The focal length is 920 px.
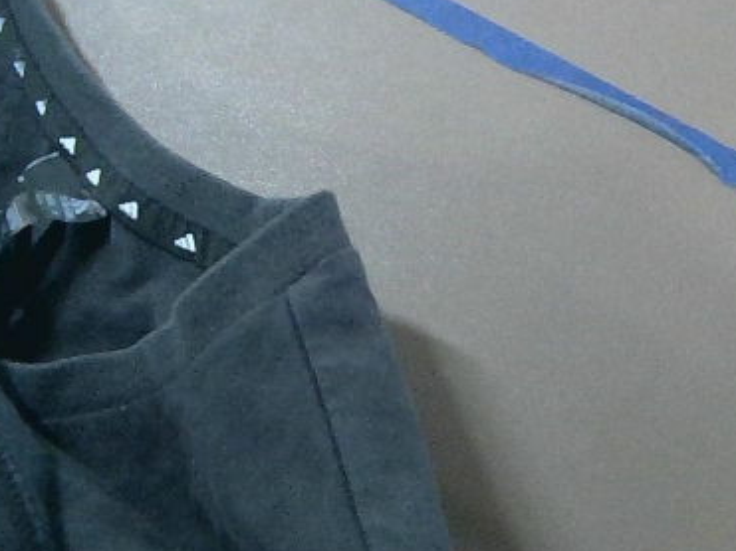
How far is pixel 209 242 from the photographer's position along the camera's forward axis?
0.242 meters

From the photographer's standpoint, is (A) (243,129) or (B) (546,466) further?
(A) (243,129)

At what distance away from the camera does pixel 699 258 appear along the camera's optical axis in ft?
0.777

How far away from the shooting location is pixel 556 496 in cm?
22.7

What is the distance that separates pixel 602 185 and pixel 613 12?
5.2 cm

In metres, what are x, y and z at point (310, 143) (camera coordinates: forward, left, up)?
(0.270, 0.017, 0.039)

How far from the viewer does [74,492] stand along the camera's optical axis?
0.219m

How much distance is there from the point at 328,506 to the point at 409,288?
8.1 centimetres

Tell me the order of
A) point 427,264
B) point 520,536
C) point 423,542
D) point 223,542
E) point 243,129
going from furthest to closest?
1. point 243,129
2. point 427,264
3. point 520,536
4. point 223,542
5. point 423,542

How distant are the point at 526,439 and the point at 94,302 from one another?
0.403 ft

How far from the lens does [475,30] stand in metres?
0.268

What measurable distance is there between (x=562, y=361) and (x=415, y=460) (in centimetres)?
6.8

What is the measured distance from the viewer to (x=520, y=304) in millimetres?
243

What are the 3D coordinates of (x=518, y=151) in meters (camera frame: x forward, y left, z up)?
(0.256, -0.042, 0.034)

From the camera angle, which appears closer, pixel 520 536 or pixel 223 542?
pixel 223 542

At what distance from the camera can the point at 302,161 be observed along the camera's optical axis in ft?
0.882

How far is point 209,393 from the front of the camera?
0.694 feet

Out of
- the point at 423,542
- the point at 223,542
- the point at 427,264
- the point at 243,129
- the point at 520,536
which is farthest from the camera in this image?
the point at 243,129

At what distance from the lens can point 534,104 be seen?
0.849 feet

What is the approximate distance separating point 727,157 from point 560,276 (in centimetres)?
5.3

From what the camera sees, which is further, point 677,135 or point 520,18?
point 520,18

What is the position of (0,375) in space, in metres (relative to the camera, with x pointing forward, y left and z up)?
(0.238, 0.096, -0.026)

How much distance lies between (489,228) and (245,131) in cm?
8.0
